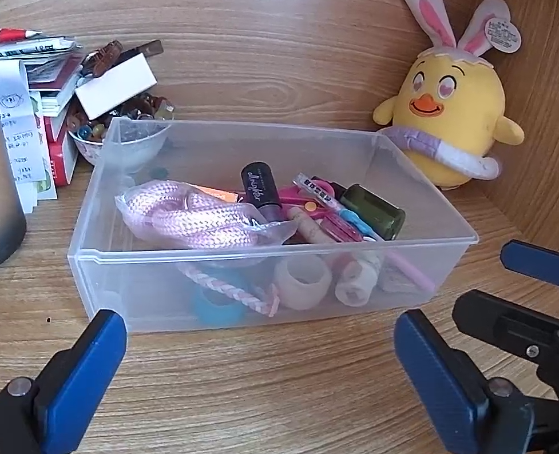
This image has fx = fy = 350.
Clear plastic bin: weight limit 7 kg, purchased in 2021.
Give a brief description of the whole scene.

A clear plastic bin holding assorted small items, including a pink-and-white braided bundle, sits on a wooden surface between blue-padded gripper fingers. Behind it are a yellow plush toy with bunny ears on the right, and a bowl of small items beside a stack of papers on the left.

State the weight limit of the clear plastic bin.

The clear plastic bin's weight limit is 7 kg.

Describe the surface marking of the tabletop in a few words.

Brown wood grain

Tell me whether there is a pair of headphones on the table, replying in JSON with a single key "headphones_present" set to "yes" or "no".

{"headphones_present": "no"}

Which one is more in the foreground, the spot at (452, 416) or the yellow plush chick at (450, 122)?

The spot at (452, 416)

